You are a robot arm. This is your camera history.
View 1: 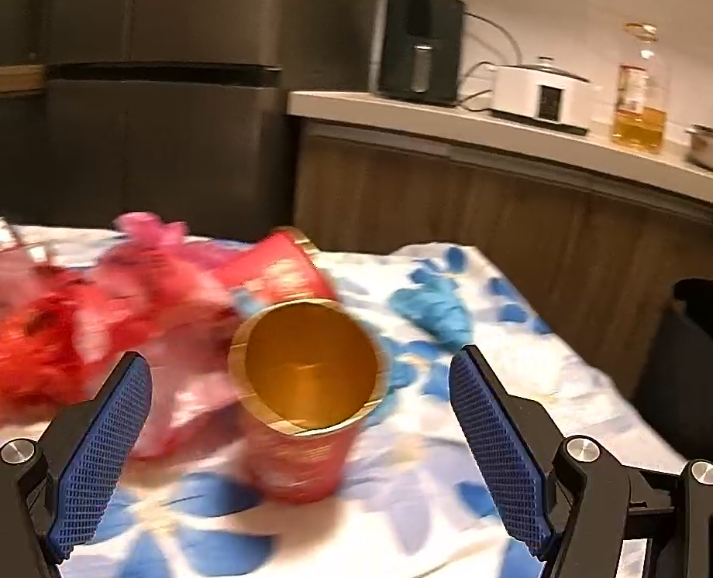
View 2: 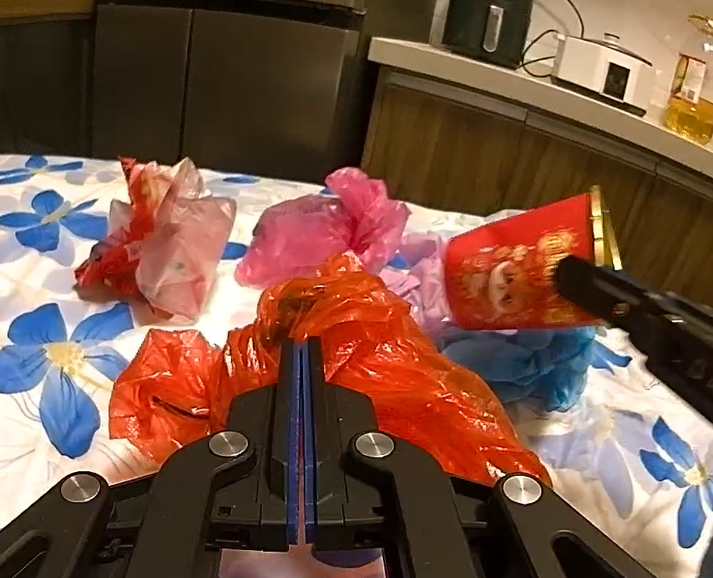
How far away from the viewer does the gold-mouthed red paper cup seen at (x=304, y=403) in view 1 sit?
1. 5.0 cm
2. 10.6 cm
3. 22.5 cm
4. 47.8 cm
3. 22.5 cm
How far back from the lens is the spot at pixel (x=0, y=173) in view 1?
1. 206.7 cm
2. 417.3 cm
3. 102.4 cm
3. 102.4 cm
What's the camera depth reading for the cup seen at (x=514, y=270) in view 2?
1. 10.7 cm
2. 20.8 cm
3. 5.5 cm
2. 20.8 cm
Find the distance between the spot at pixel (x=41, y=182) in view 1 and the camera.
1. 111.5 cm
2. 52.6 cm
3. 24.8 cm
1. 111.5 cm
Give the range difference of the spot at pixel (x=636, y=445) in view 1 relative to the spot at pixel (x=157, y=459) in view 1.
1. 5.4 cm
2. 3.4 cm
1. 5.4 cm
